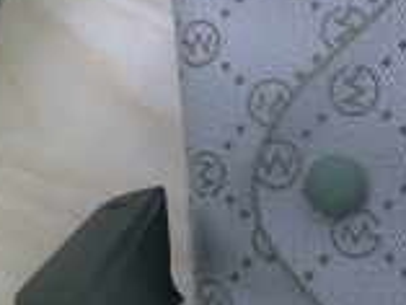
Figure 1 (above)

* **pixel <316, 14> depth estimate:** 9.8 centimetres
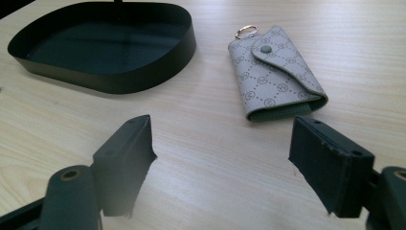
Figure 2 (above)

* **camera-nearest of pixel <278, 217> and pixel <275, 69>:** pixel <278, 217>
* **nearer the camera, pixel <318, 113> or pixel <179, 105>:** pixel <318, 113>
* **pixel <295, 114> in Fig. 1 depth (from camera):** 9.2 centimetres
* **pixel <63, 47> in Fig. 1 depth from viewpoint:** 13.5 centimetres
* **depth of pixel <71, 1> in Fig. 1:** 13.4 centimetres
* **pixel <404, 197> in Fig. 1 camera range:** 8.9 centimetres
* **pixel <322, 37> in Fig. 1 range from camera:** 9.8 centimetres
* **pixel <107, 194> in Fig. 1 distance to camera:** 13.2 centimetres
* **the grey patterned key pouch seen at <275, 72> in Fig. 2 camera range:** 18.1 centimetres
